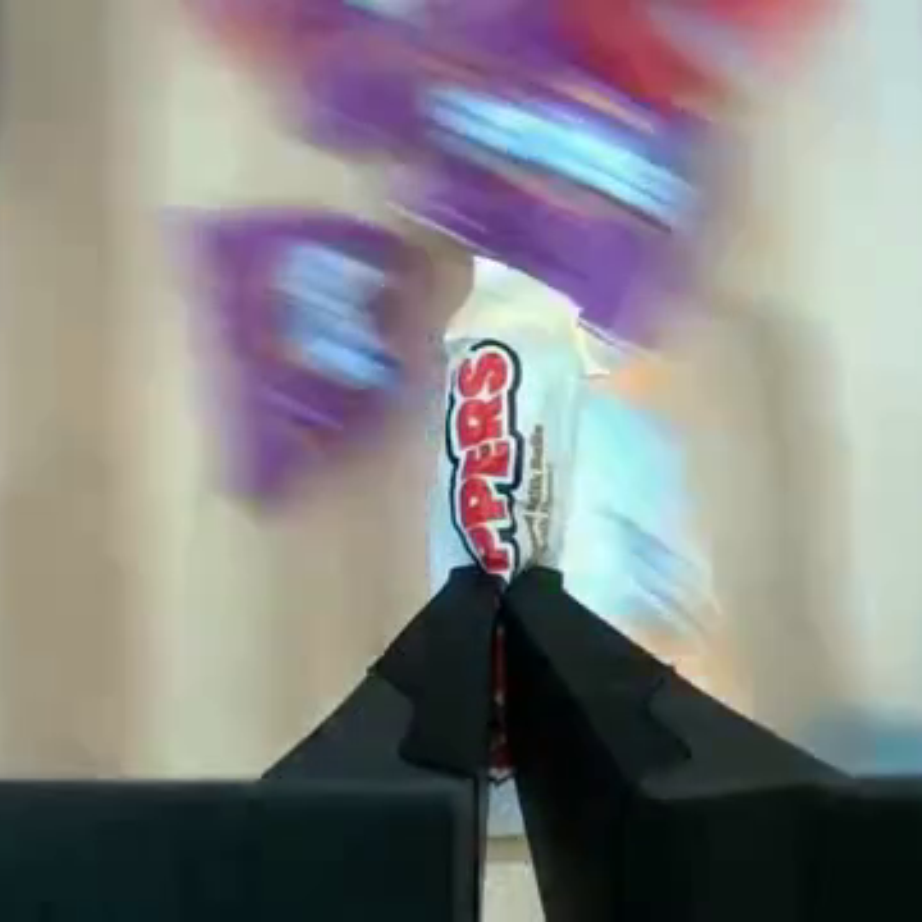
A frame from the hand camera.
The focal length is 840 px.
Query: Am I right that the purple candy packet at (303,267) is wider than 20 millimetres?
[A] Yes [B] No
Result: A
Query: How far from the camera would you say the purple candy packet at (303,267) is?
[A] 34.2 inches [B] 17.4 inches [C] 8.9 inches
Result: C
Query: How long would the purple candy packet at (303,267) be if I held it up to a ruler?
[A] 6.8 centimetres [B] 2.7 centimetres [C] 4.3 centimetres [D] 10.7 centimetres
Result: A
